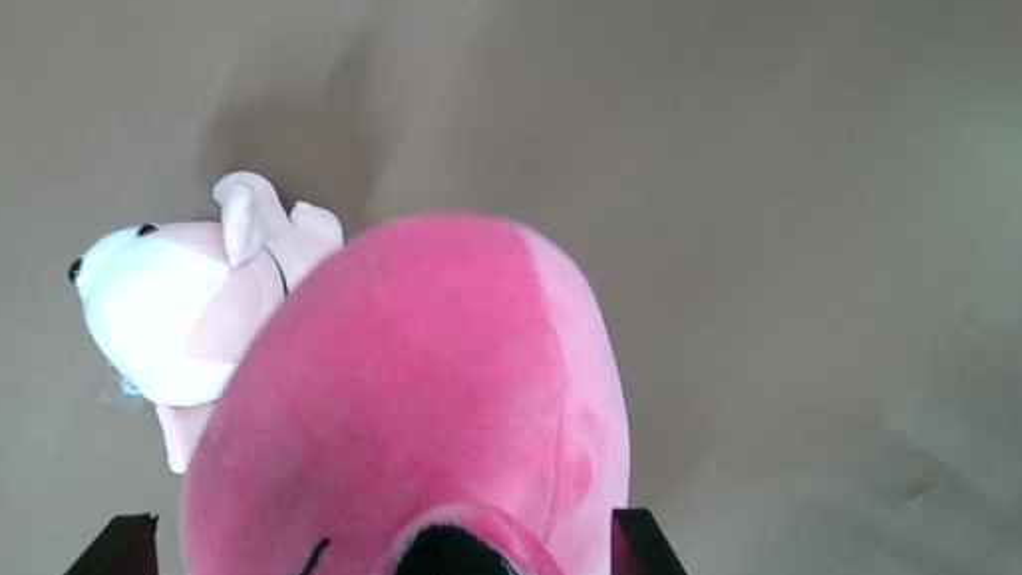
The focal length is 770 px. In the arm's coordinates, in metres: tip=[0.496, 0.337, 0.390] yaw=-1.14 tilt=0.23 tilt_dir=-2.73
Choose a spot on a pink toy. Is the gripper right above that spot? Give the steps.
Pink toy: pixel (404, 486)
Going straight down, the gripper lands at: (383, 519)
Offset right in the picture ≈ 0.004 m
Offset up in the picture ≈ 0.004 m
Picture right, in the arm's axes = (cos(yaw), sin(yaw)) = (cos(-1.14), sin(-1.14)) = (0.418, -0.909)
Picture up, in the arm's axes = (-sin(yaw), cos(yaw)) = (0.909, 0.418)
Move = offset right * picture right + offset up * picture up = 0.004 * (0.418, -0.909) + 0.004 * (0.909, 0.418) = (0.005, -0.002) m
New position = tip + move = (0.496, 0.337) + (0.005, -0.002) = (0.501, 0.335) m
Distance to move = sqrt(0.005^2 + (-0.002)^2) = 0.005 m
Lined up (within 0.02 m)? 0.005 < 0.02, so yes
